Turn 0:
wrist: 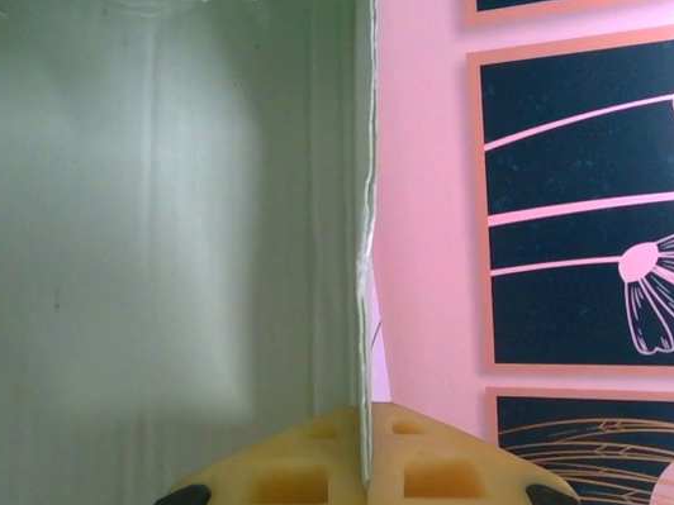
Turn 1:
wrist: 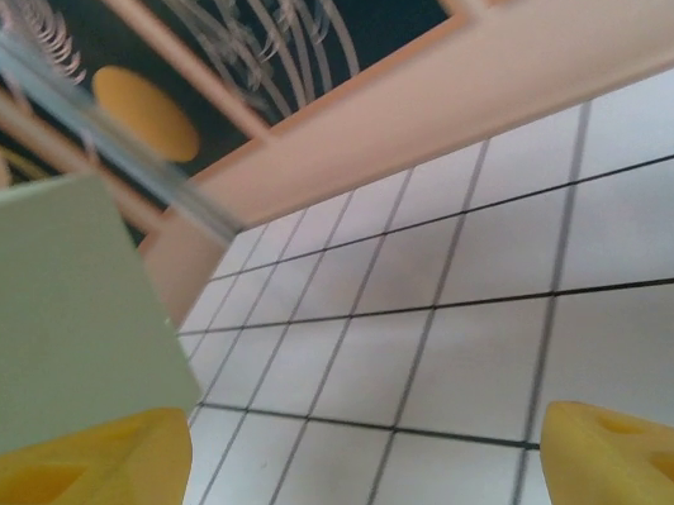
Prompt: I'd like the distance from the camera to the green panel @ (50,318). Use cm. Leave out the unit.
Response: 18.0

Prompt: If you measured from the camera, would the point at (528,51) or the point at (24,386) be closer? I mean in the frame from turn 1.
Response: point at (24,386)

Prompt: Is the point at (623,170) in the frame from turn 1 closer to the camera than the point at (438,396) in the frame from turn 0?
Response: yep

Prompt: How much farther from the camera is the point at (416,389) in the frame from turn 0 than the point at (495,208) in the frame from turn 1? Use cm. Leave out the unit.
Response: 15.7

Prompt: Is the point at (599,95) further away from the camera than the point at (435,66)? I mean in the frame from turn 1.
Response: nope

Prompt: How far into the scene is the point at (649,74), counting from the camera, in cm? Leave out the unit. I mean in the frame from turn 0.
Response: 39.9

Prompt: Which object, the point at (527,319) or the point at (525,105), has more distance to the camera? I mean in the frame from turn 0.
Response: point at (527,319)

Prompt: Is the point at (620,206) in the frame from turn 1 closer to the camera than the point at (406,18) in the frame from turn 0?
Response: yep

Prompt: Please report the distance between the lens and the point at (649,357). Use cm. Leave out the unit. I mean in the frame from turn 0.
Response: 49.2

